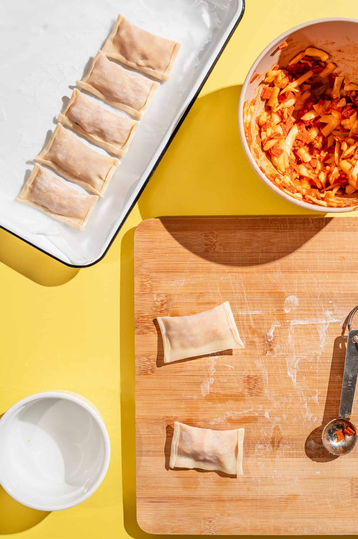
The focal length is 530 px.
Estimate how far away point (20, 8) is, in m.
0.530
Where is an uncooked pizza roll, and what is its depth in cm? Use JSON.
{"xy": [200, 333], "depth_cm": 52.1}
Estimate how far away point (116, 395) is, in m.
0.555
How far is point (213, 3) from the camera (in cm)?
51.8
